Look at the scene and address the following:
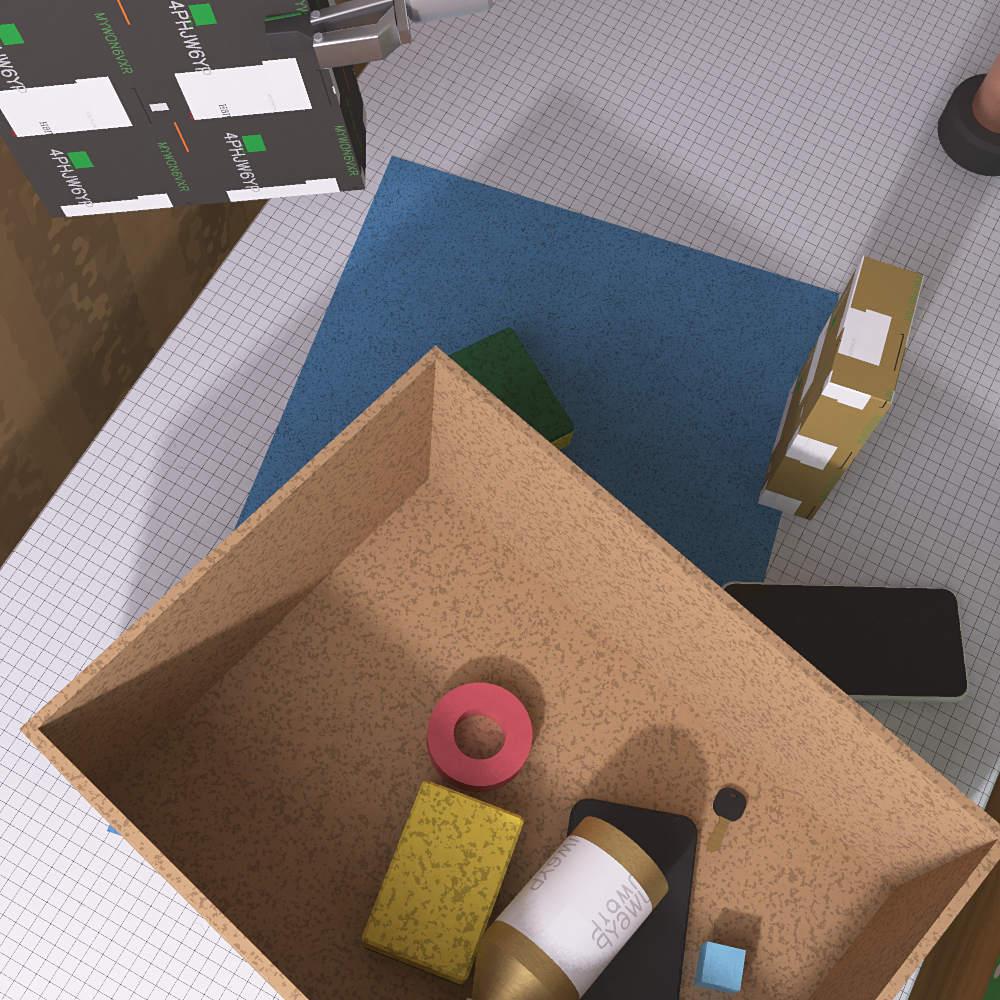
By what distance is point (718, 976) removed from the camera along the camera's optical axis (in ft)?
2.81

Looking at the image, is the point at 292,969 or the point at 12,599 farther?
the point at 12,599

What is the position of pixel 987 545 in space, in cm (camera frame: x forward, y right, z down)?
(100.1, 32.6, 3.0)

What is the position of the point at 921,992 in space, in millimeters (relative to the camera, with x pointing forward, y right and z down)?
(1483, 417, 487)

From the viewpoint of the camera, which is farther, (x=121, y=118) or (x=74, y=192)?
(x=74, y=192)

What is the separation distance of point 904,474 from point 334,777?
1.417ft

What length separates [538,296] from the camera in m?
1.05

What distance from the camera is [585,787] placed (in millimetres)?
917

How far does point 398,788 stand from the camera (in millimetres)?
909

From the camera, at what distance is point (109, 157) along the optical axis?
0.86m

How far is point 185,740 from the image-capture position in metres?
0.91

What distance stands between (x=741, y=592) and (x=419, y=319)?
0.950 ft

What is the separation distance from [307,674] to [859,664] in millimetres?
349

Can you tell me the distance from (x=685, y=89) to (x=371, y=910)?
64.1cm

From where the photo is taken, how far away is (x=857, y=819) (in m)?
0.87

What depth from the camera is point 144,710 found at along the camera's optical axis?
853 millimetres

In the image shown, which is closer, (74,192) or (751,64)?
(74,192)
